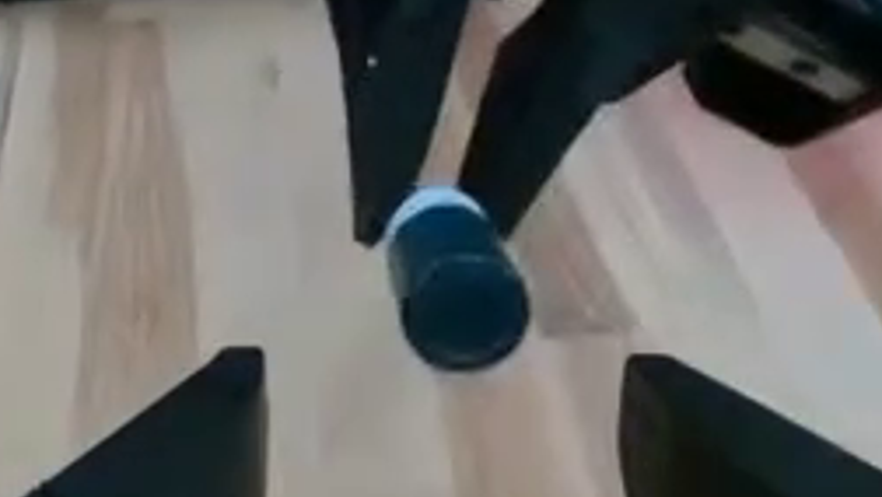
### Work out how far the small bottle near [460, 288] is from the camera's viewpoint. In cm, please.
15.8 cm

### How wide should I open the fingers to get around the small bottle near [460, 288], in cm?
1.7 cm

